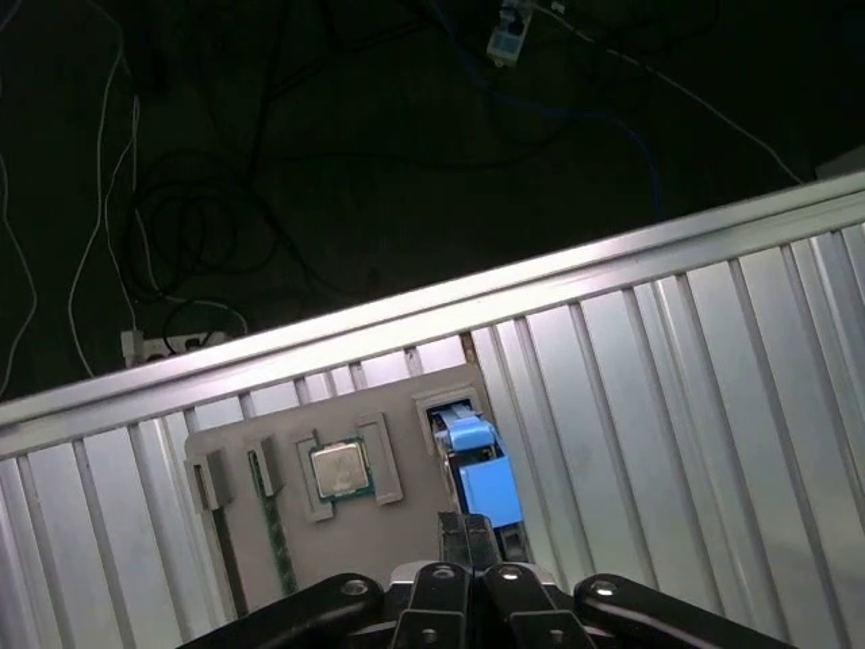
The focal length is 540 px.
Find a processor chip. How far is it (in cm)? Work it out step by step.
Location: (341, 467)
Edges: (335, 444), (347, 497)
Apparent size = sqrt((347 - 335)^2 + (497 - 444)^2) = 54 px
Actual size: about 3.6 cm
Distance = focal length * actual size / apparent size = 540 * 3.6 / 54 = 36.0 cm
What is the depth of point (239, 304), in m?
1.201
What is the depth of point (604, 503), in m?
0.372
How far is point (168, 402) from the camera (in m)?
0.369
